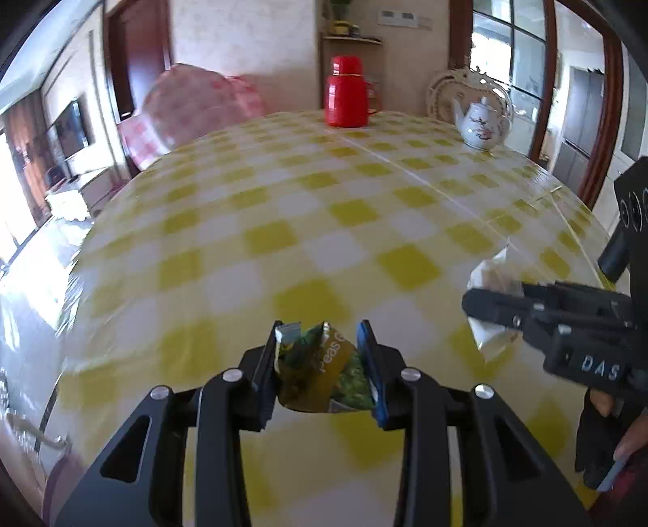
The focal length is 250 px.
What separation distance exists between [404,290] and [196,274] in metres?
0.210

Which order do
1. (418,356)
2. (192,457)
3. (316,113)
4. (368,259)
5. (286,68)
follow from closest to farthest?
(192,457)
(418,356)
(368,259)
(316,113)
(286,68)

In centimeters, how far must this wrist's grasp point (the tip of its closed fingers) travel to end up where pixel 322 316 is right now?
7.2

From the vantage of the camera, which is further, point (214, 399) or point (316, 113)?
point (316, 113)

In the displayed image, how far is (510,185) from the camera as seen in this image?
0.420m

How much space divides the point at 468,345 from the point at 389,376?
0.464ft

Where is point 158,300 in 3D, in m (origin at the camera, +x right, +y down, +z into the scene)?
(-0.168, 0.034, 0.213)

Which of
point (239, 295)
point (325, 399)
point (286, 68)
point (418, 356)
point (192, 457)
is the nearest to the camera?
point (325, 399)

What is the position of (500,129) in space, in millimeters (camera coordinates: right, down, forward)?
(541, -421, 531)

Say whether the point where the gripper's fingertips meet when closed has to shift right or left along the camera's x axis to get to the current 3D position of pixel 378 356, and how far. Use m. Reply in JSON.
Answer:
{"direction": "right", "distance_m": 0.021}

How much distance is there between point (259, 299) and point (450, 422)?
18.4 centimetres

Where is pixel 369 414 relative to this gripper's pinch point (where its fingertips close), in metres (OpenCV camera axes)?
(0.031, 0.063, 0.014)

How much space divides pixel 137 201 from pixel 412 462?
0.551 meters

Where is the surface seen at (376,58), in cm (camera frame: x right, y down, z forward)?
(31.7, -124.6, 108.5)

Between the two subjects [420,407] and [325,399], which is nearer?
[420,407]

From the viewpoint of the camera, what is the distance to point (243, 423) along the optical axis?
6.6 cm

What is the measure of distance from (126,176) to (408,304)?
9.739 feet

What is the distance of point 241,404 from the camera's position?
0.069m

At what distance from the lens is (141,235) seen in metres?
0.298

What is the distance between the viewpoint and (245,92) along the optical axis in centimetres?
110.0

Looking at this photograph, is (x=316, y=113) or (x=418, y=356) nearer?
(x=418, y=356)

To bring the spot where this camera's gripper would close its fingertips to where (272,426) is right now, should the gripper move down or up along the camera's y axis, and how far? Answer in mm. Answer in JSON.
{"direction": "down", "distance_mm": 70}

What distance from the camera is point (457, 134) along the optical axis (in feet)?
2.277

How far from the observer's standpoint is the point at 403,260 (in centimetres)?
24.9

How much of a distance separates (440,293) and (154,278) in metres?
0.302

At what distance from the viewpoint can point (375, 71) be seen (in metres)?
1.140

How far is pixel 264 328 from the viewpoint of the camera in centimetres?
19.5
